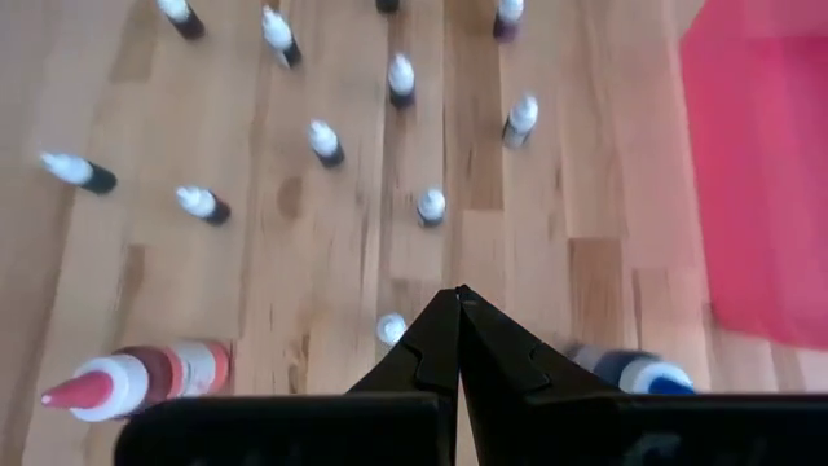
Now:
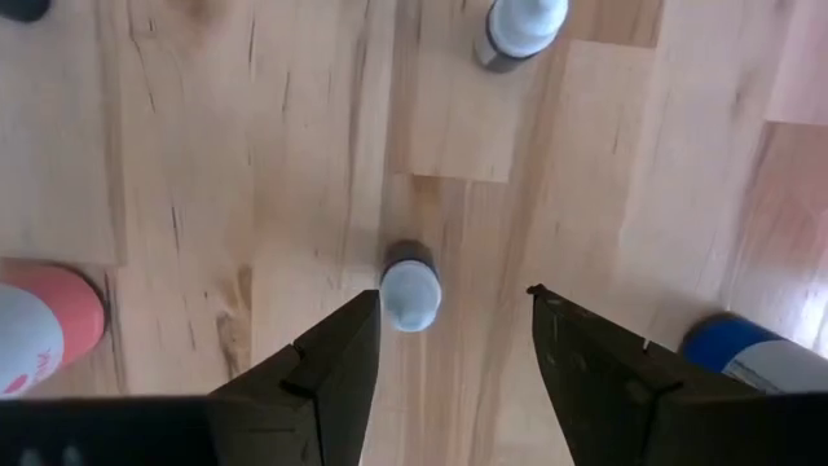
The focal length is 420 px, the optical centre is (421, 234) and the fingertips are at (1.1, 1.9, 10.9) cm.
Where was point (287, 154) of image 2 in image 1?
[330, 276]
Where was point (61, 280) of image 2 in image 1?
[214, 344]
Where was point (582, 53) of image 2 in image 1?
[468, 215]
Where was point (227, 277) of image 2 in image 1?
[295, 341]
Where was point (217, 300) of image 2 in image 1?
[289, 355]
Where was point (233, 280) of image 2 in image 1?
[299, 343]
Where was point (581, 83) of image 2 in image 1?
[471, 228]
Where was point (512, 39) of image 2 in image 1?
[427, 213]
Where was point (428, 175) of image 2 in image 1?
[400, 278]
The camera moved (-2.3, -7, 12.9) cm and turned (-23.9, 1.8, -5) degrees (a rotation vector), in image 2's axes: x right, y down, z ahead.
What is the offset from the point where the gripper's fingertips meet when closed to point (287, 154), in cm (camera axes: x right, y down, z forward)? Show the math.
Match in image 1: (330, 276)
Lens distortion: small
With the camera's turn undone = (330, 276) rotated by (23.9, -1.8, 5) degrees = (315, 86)
Shift in y = 86 − 154 = -68 px
Pixels from centre = 86 − 234 = -148 px
Depth = (focal length × move down − pixels from centre × move ahead) / shift = (420 × (-7) − (-148) × 12.9) / (-68) = (-2940 − (-1909.2)) / (-68) = -1030.8 / (-68) = 15.2 cm
Right of the camera = (x − centre x) × depth / focal length = (287 − 421) × 15.2 / 420 = -4.8 cm
Down from the camera = (y − centre y) × depth / focal length = (154 − 234) × 15.2 / 420 = -2.9 cm
Offset = (right, down, depth) − fingertips = (-4.8, -2.9, 15.2) − (1.1, 1.9, 10.9) = (-5.9, -4.8, 4.3) cm
Between the fingers? no
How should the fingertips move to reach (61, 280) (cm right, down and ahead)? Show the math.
Match in image 1: (214, 344)
Lens distortion: small
With the camera's turn undone = (214, 344) rotated by (23.9, -1.8, 5) degrees = (199, 147)
Shift in x = 199 − 61 = 138 px
Pixels from centre = 199 − 421 = -222 px
Depth = (focal length × move right − pixels from centre × move ahead) / shift = (420 × (-2.3) − (-222) × 12.9) / 138 = (-966 − (-2863.8)) / 138 = 1897.8 / 138 = 13.8 cm
Right of the camera ≈ -12.0 cm
Down from the camera ≈ 1.5 cm
Offset = (right, down, depth) − fingertips = (-12.0, 1.5, 13.8) − (1.1, 1.9, 10.9) = (-13.1, -0.4, 2.9) cm
Between the fingers? no
